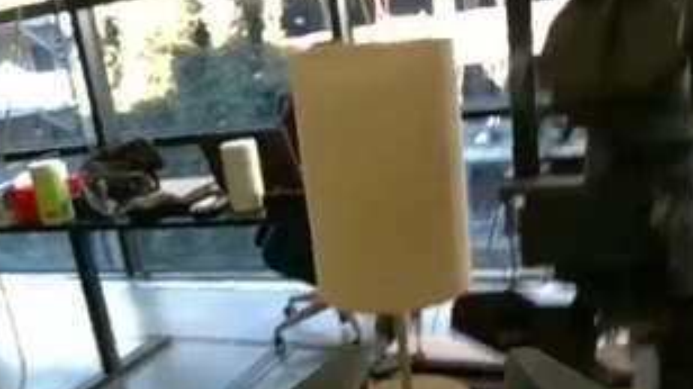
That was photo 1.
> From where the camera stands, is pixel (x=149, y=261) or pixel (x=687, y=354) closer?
Pixel (x=687, y=354)
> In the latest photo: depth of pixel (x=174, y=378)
Approximately 3.06 meters
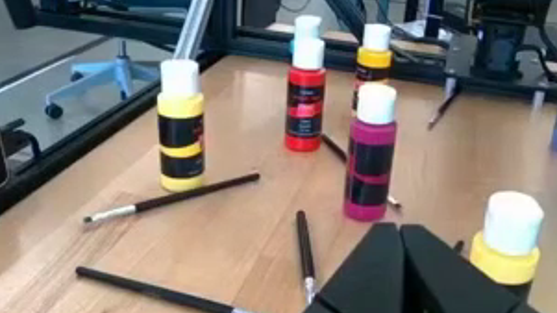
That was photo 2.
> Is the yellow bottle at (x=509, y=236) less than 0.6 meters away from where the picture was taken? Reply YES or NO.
YES
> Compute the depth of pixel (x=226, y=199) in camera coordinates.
Approximately 0.48 meters
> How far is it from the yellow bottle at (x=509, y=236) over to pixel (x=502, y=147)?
Approximately 0.32 meters
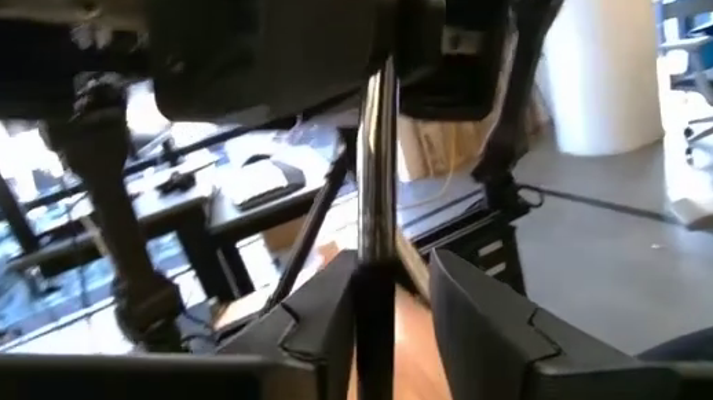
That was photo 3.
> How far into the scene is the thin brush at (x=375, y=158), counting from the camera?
Approximately 0.10 meters
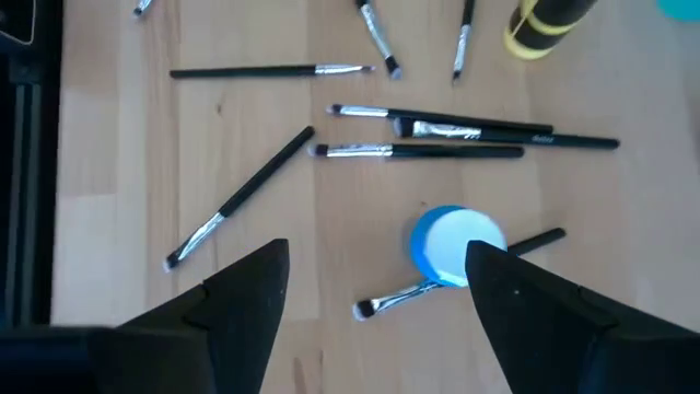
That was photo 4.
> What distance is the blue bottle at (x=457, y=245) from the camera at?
Approximately 0.13 meters
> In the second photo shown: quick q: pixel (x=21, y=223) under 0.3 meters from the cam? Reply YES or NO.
NO
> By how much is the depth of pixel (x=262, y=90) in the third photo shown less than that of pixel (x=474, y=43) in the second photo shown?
0.70 meters
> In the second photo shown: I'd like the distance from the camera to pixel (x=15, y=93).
Approximately 2.85 meters
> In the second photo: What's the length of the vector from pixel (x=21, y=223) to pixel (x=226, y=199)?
Approximately 0.14 meters
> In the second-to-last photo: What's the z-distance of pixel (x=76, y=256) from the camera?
Approximately 0.97 meters
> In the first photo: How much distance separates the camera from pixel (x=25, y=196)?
Approximately 2.59 meters
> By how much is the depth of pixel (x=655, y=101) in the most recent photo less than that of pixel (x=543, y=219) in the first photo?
0.12 meters
